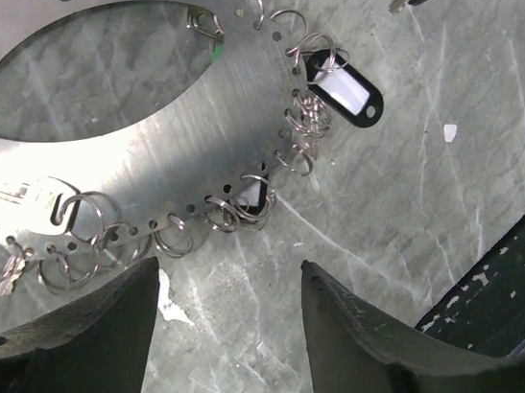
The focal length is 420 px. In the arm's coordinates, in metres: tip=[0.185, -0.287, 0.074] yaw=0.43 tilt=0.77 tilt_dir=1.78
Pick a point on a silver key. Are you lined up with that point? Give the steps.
Silver key: pixel (3, 288)
Going straight down, the gripper lands at: (209, 236)
Gap right in the image: about -0.099 m
Gap up in the image: about -0.024 m
Image right, in the arm's axes = (cos(yaw), sin(yaw)) = (cos(0.43), sin(0.43)) = (0.909, 0.417)
Image up, in the arm's axes = (-sin(yaw), cos(yaw)) = (-0.417, 0.909)
Move = gap right * image right + gap up * image up = -0.099 * (0.909, 0.417) + (-0.024) * (-0.417, 0.909) = (-0.080, -0.063) m
Target = tip + move = (0.185, -0.287) + (-0.080, -0.063) = (0.105, -0.350) m
Distance to move = sqrt((-0.080)^2 + (-0.063)^2) = 0.102 m
Lined up (within 0.02 m)? 0.102 >= 0.02, so no
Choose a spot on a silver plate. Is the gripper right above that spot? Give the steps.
Silver plate: pixel (164, 163)
Going straight down, the gripper lands at: (209, 236)
Gap right in the image: about -0.022 m
Gap up in the image: about 0.036 m
Image right, in the arm's axes = (cos(yaw), sin(yaw)) = (cos(0.43), sin(0.43)) = (0.909, 0.417)
Image up, in the arm's axes = (-sin(yaw), cos(yaw)) = (-0.417, 0.909)
Move = gap right * image right + gap up * image up = -0.022 * (0.909, 0.417) + 0.036 * (-0.417, 0.909) = (-0.035, 0.024) m
Target = tip + move = (0.185, -0.287) + (-0.035, 0.024) = (0.150, -0.263) m
Distance to move = sqrt((-0.035)^2 + 0.024^2) = 0.042 m
Lined up (within 0.02 m)? 0.042 >= 0.02, so no
